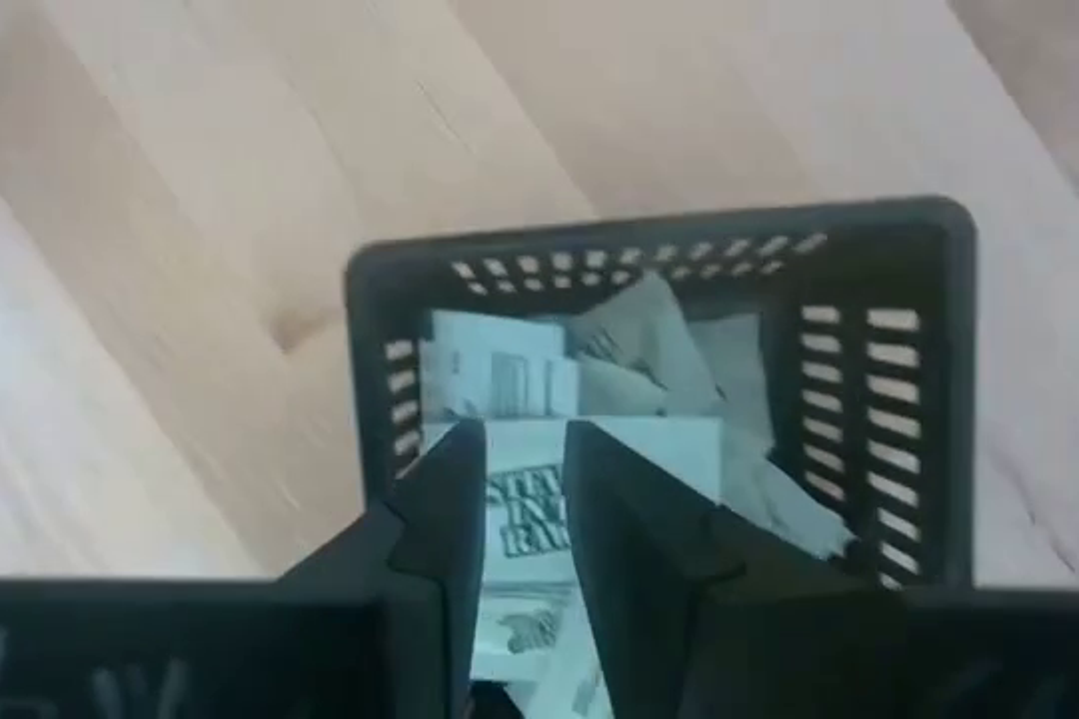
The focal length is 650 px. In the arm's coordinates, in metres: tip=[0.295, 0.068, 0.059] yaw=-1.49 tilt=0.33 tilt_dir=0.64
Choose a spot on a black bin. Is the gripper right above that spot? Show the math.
Black bin: pixel (912, 350)
Going straight down, the gripper lands at: (530, 436)
Error right in the image ≈ 0.072 m
Error up in the image ≈ 0.019 m
Image right, in the arm's axes = (cos(yaw), sin(yaw)) = (cos(-1.49), sin(-1.49)) = (0.081, -0.997)
Image up, in the arm's axes = (-sin(yaw), cos(yaw)) = (0.997, 0.081)
Move = error right * image right + error up * image up = 0.072 * (0.081, -0.997) + 0.019 * (0.997, 0.081) = (0.025, -0.070) m
Goal = tip + move = (0.295, 0.068) + (0.025, -0.070) = (0.320, -0.002) m
Distance to move = sqrt(0.025^2 + (-0.070)^2) = 0.074 m
Lined up (within 0.02 m)? 0.074 >= 0.02, so no
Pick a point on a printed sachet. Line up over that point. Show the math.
Printed sachet: pixel (524, 514)
Going straight down, the gripper lands at: (530, 436)
Error right in the image ≈ -0.001 m
Error up in the image ≈ -0.017 m
Image right, in the arm's axes = (cos(yaw), sin(yaw)) = (cos(-1.49), sin(-1.49)) = (0.081, -0.997)
Image up, in the arm's axes = (-sin(yaw), cos(yaw)) = (0.997, 0.081)
Move = error right * image right + error up * image up = -0.001 * (0.081, -0.997) + (-0.017) * (0.997, 0.081) = (-0.017, 0.000) m
Goal = tip + move = (0.295, 0.068) + (-0.017, 0.000) = (0.278, 0.068) m
Distance to move = sqrt((-0.017)^2 + 0.000^2) = 0.017 m
Lined up before moving (within 0.02 m)? 0.017 < 0.02, so yes
